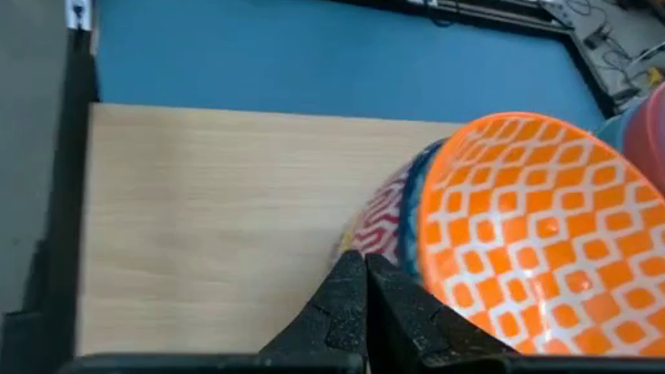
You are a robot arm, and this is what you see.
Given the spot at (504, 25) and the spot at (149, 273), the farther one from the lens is the spot at (504, 25).
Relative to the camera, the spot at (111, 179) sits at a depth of 202 millimetres.
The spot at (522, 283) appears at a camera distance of 194 millimetres.
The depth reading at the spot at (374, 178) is 255 millimetres.
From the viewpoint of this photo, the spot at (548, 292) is 193 millimetres away.
